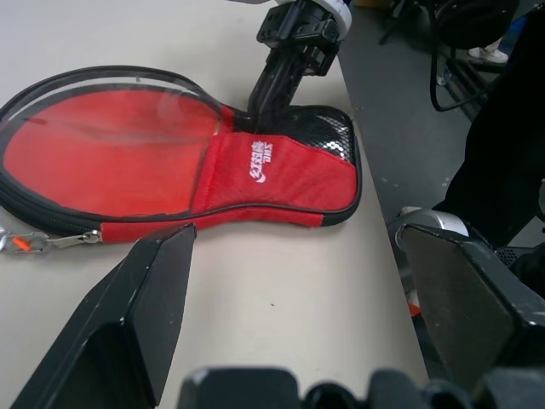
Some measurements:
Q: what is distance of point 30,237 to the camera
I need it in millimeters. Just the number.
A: 208
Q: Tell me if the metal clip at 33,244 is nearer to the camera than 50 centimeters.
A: yes
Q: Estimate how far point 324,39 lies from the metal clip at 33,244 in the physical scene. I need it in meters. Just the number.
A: 0.241
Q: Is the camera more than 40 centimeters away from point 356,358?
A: no
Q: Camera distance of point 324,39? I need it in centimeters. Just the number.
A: 24.4
